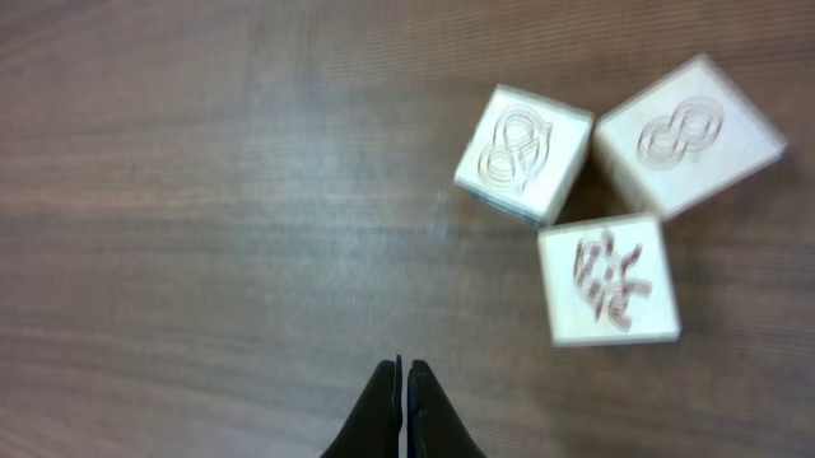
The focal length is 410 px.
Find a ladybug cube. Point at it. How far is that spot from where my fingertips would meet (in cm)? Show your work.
Where the fingertips would meet: pixel (402, 379), depth ≈ 9.5 cm
Ladybug cube: pixel (604, 262), depth ≈ 10.6 cm
Ahead = object depth - fingertip depth = 10.6 - 9.5 = 1.1 cm
Right of the fingertips ≈ 5.2 cm
Down from the fingertips ≈ -2.6 cm
Distance = √(ahead² + right² + down²) = √(1.1² + 5.2² + (-2.6)²) = 5.9 cm
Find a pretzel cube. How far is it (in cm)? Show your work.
Position in the image: (685, 139)
Opposite edges: (650, 87), (717, 190)
Apparent span = √((717 - 650)² + (190 - 87)²) = 123 px
Physical span ≈ 3.1 cm
Depth = focal length × physical span / apparent span = 410 × 3.1 / 123 = 10.3 cm
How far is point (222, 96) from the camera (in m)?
0.208
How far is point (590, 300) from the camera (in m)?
0.106
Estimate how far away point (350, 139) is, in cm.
17.6
